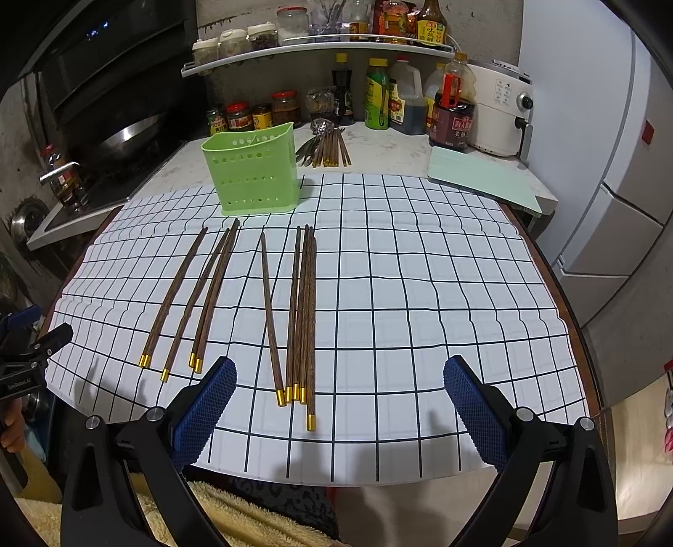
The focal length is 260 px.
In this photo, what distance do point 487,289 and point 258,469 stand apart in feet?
1.103

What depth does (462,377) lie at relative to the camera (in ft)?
0.294

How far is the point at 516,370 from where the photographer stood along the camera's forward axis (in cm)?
23.2

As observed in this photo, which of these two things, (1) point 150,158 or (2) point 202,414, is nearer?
(2) point 202,414

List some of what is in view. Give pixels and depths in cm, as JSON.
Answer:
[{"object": "white checked cloth", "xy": [420, 294], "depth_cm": 29.9}, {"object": "green perforated utensil holder", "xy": [254, 172], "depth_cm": 35.3}, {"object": "pale green board", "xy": [479, 181], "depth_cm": 47.2}]

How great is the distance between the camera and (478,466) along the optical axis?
175 millimetres

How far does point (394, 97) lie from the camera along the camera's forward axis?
0.609 metres

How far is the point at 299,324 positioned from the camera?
27.5cm

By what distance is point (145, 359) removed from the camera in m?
0.242

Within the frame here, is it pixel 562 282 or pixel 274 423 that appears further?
pixel 562 282

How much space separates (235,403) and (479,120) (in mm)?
827

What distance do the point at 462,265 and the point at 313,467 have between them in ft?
1.009

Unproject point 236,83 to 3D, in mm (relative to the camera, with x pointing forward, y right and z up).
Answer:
(613, -345, 677)

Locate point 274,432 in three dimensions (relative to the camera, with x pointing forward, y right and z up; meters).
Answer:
(0.207, -0.060, -0.134)

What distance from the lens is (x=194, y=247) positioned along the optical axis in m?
0.360

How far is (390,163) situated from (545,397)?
0.527 metres

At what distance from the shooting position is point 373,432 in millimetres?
207

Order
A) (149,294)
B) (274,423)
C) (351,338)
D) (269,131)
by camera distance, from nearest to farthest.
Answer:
1. (274,423)
2. (351,338)
3. (149,294)
4. (269,131)
